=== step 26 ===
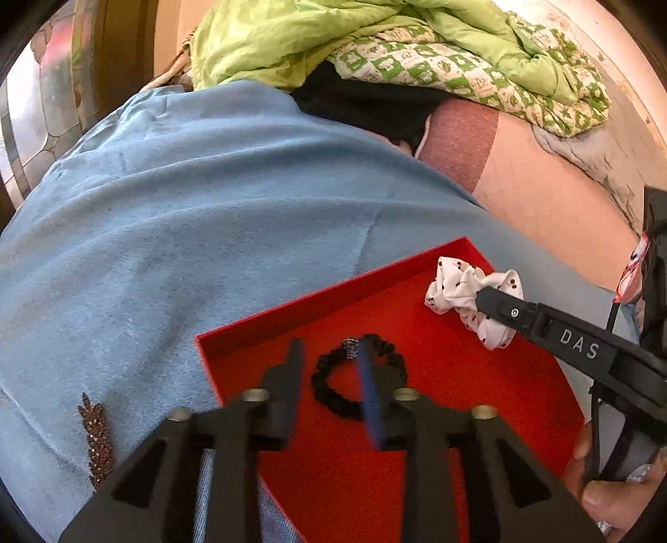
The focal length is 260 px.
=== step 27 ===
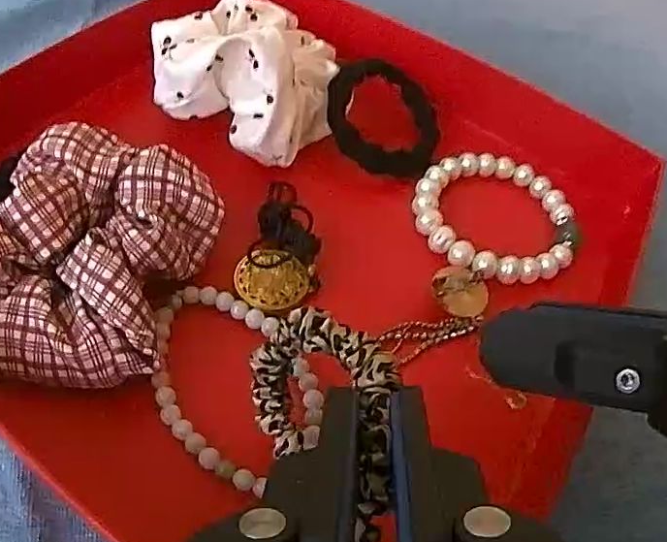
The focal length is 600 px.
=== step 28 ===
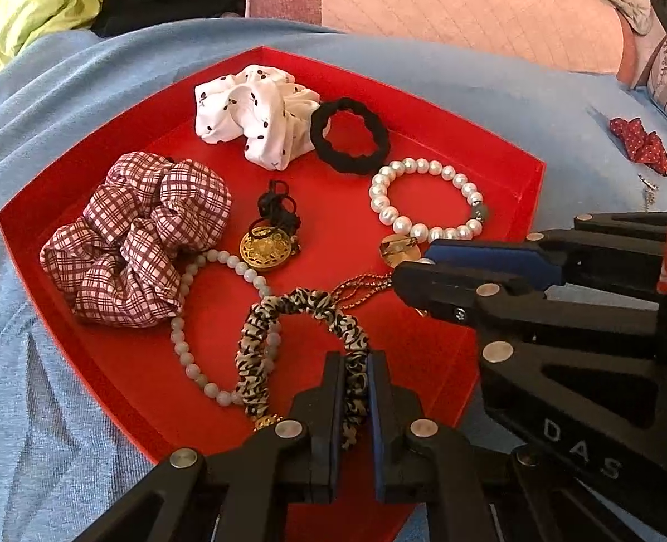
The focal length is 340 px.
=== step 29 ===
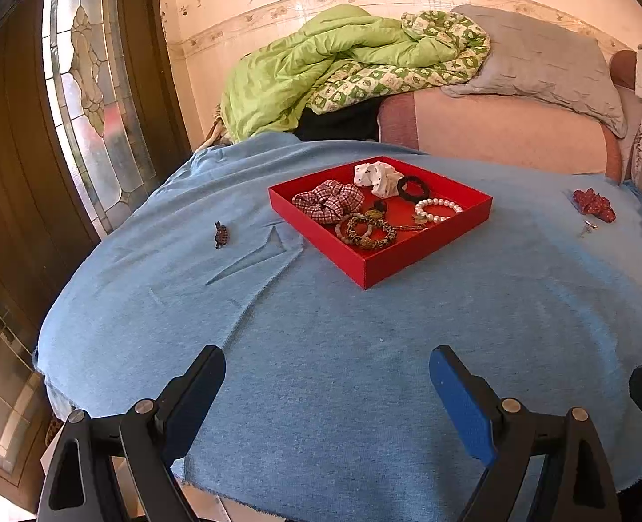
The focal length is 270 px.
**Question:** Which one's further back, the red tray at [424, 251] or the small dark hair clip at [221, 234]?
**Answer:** small dark hair clip

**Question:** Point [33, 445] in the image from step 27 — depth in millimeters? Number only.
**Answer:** 150

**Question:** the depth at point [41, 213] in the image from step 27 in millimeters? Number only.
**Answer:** 160

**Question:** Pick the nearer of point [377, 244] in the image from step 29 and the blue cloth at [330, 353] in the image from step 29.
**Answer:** blue cloth at [330, 353] in the image from step 29

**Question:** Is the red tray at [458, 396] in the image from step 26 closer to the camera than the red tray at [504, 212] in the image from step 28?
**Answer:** yes

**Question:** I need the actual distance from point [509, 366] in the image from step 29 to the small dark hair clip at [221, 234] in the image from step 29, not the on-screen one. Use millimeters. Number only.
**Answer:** 364

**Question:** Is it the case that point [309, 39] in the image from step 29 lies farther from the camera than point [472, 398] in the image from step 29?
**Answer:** yes

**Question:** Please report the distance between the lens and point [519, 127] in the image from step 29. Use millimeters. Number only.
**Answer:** 518

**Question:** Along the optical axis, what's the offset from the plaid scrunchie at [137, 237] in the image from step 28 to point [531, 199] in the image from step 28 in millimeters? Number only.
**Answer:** 42

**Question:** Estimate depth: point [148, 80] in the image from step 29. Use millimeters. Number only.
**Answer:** 780

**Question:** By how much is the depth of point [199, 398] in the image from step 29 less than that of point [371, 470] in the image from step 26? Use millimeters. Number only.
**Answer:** 40

